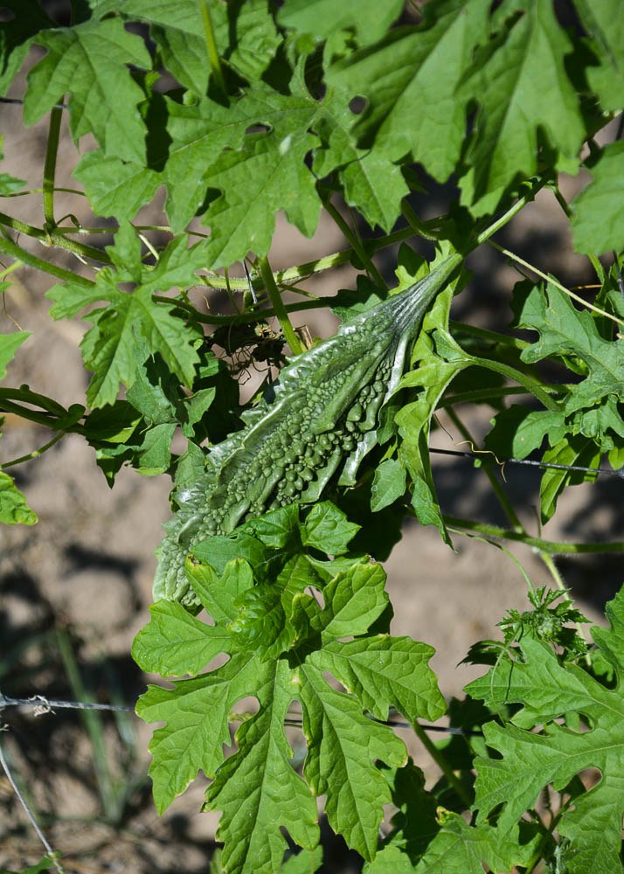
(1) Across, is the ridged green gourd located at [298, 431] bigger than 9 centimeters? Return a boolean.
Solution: False
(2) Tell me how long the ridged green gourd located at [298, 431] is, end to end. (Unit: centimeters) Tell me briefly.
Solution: About 15.4 centimeters, I think.
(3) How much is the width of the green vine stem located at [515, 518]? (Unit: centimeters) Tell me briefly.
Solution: 0.3 centimeters, roughly.
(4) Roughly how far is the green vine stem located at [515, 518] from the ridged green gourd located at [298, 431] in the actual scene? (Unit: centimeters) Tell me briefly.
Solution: Somewhere around 13.2 centimeters.
